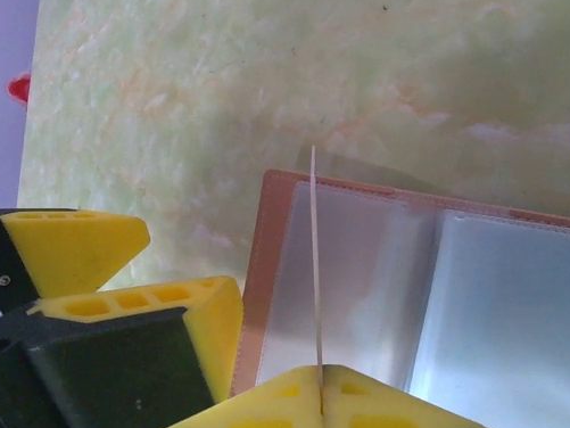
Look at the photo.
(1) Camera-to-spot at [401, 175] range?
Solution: 0.172m
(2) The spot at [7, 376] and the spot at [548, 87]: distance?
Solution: 0.168m
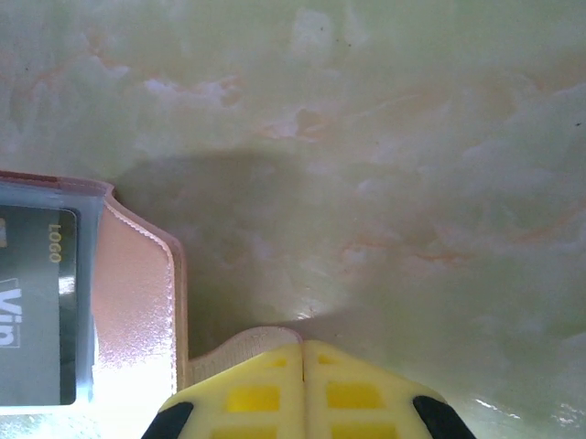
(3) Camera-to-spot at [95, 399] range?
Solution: 0.146m
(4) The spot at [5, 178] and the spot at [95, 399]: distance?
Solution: 0.095m
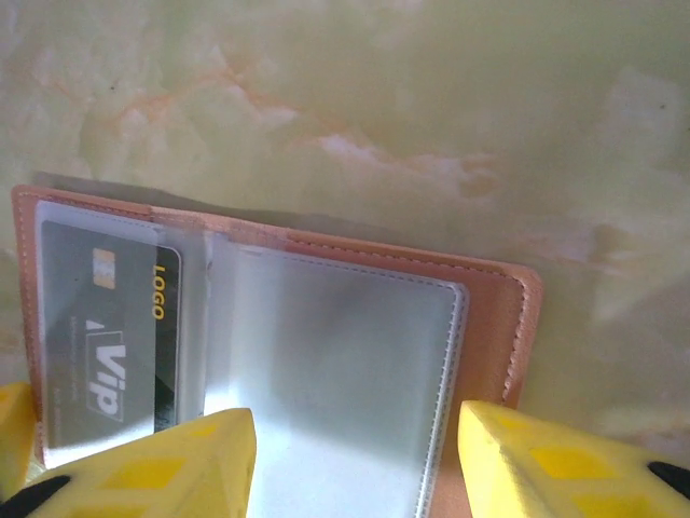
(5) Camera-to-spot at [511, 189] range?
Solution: 0.088m
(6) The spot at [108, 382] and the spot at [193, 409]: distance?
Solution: 0.033m
